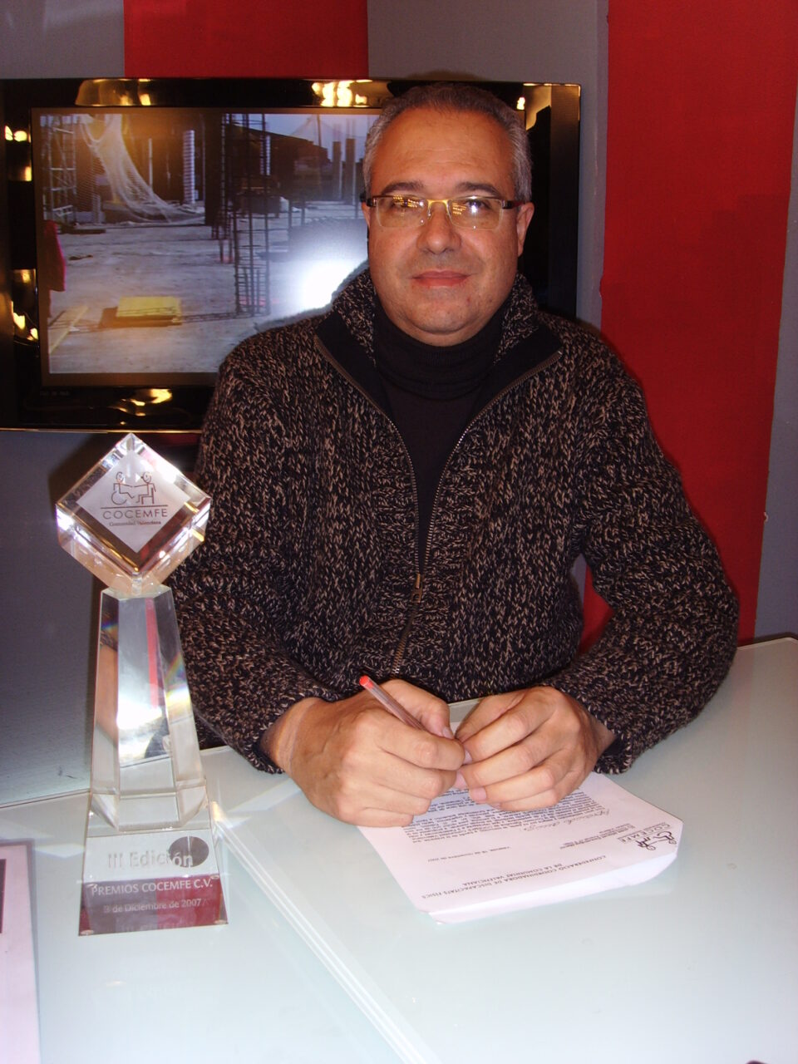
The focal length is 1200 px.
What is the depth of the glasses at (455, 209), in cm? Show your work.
Endpoints: (362, 203), (522, 205)
Actual span: about 15.8 cm
Apparent span = sqrt((522 - 362)^2 + (205 - 203)^2) = 160 px
Distance from the camera = focal length * actual span / apparent span = 1200 * 15.8 / 160 = 118.5 cm
